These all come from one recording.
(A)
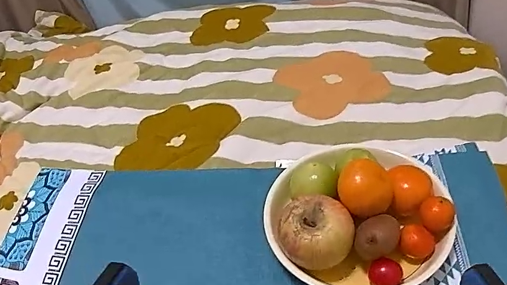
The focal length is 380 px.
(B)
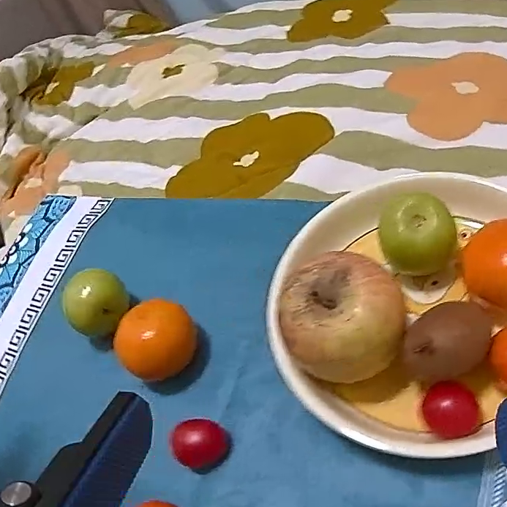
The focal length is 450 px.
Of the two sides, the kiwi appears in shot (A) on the right.
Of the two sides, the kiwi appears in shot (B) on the right.
